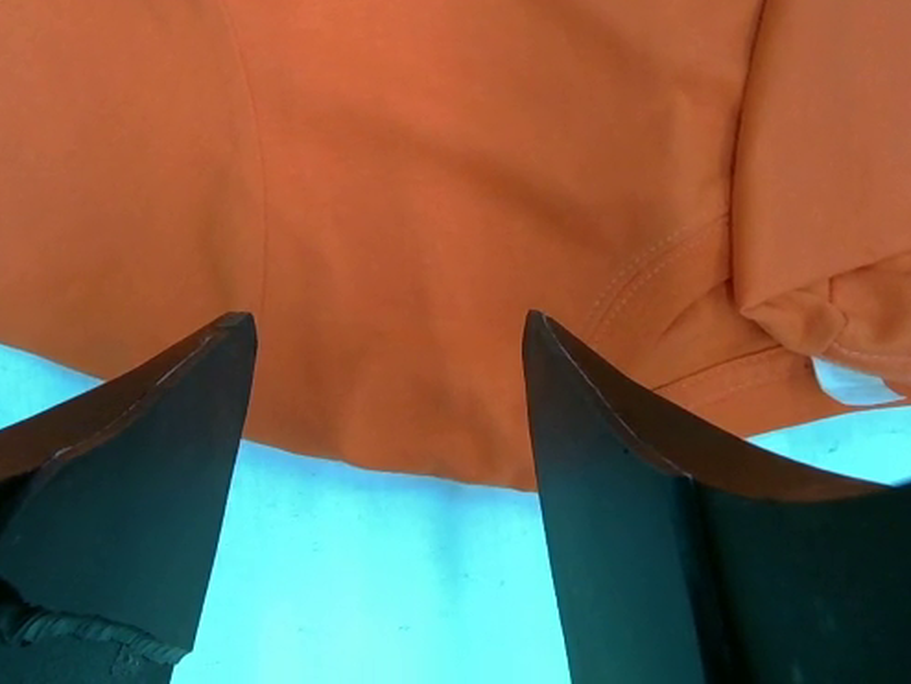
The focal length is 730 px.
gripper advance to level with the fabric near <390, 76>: 10.8 cm
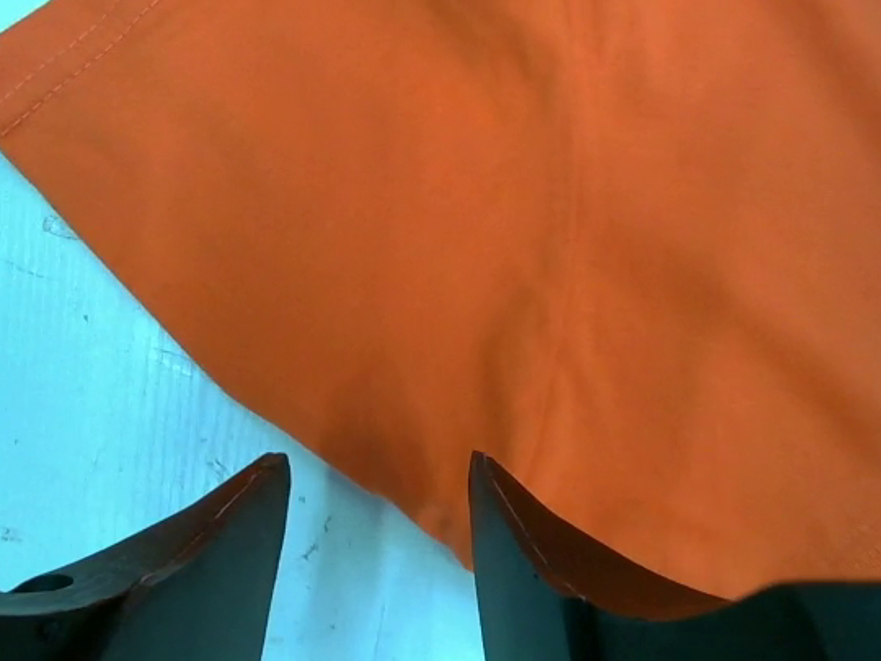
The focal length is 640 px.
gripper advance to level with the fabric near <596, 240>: 6.8 cm
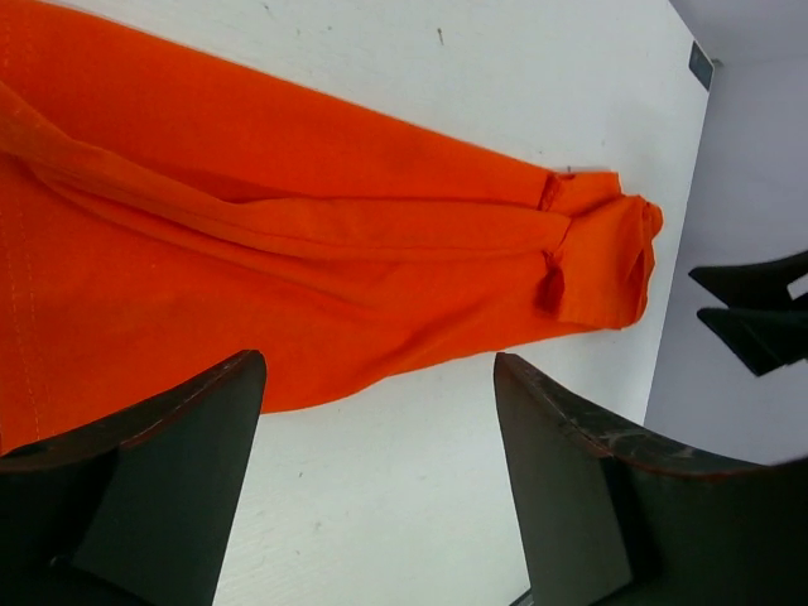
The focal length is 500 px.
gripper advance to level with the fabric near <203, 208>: 9.6 cm
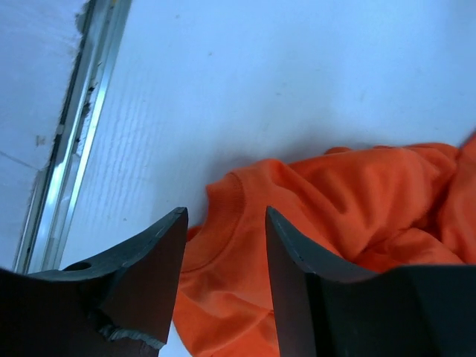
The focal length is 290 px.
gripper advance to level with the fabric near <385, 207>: 4.1 cm
